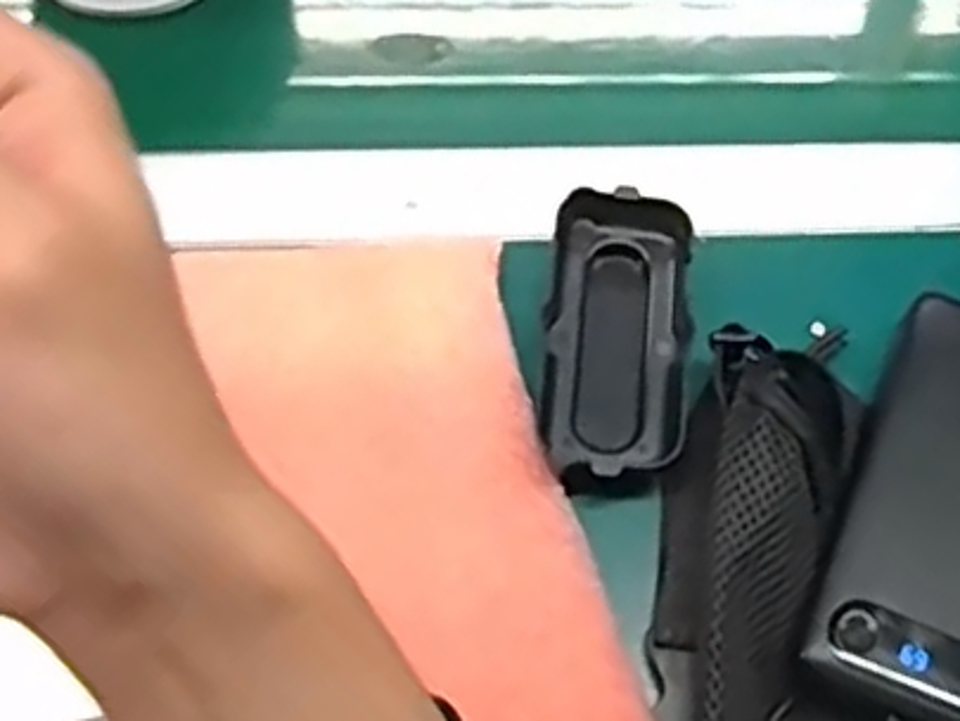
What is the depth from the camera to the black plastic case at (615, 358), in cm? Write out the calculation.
Edge pixels: (627, 188), (607, 490)
True size parallel to the image plane ≈ 11.0 cm
Size in the image = √((627 - 607)² + (490 - 188)²) = 303 px
Focal length ≈ 1320 px
Depth = focal length · true size / size in the image = 1320 · 11.0 / 303 = 47.9 cm
